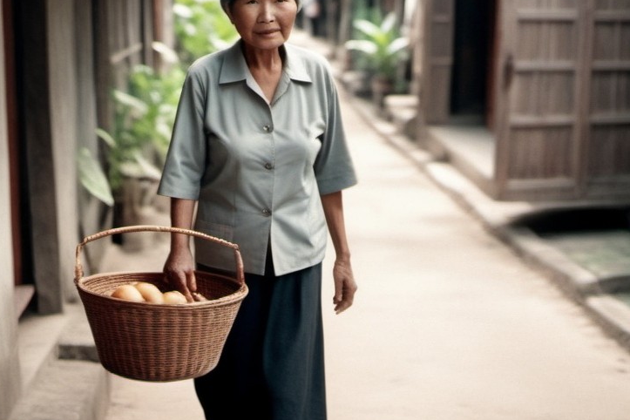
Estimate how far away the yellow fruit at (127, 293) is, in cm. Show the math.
Edges: (111, 295), (144, 298)
Physical span ≈ 10.1 cm
Span in the image = √((144 − 111)² + (298 − 295)²) = 33 px
Focal length ≈ 1080 px
Distance = focal length × physical span / span in the image = 1080 × 10.1 / 33 = 330.5 cm
